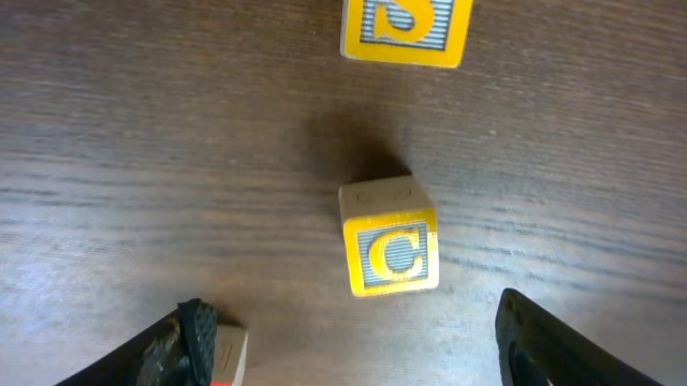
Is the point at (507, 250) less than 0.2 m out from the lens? yes
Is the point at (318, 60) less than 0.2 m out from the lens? yes
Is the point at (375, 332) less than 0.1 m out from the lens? no
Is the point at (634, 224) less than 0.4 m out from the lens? yes
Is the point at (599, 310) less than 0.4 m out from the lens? yes
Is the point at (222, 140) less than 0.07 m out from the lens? no
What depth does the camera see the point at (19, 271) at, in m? 0.144 m
